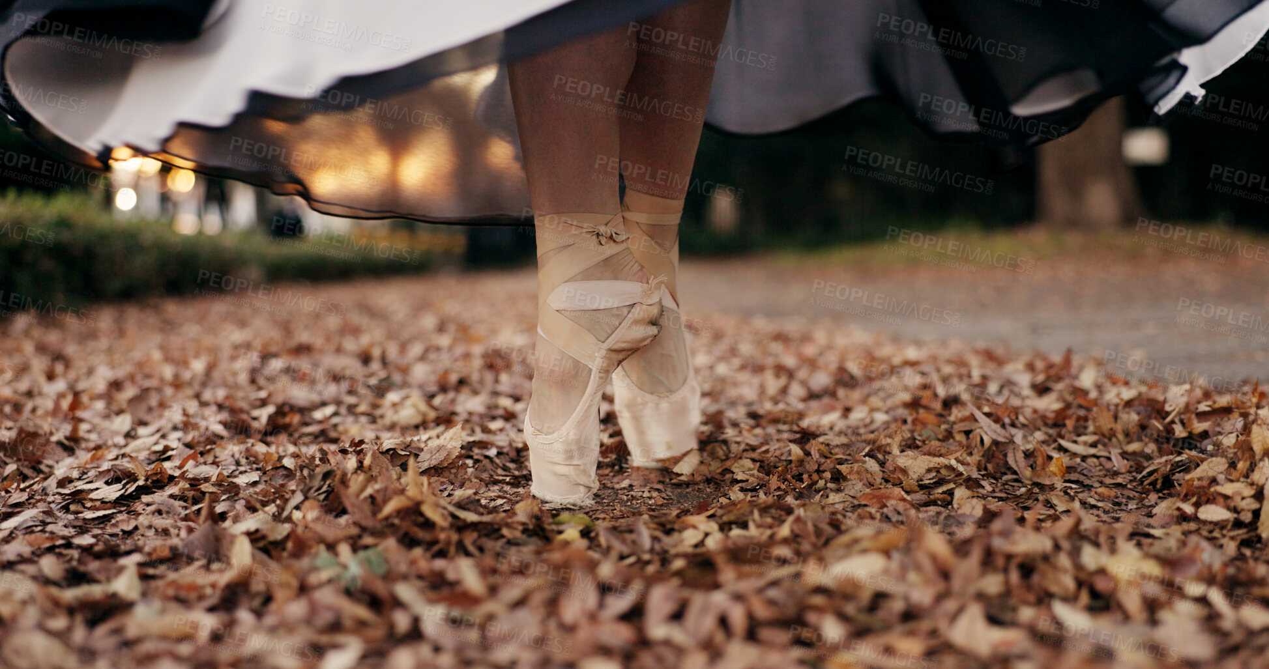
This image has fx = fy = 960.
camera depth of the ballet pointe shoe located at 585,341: 0.88m
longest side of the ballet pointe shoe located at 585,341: 0.27m
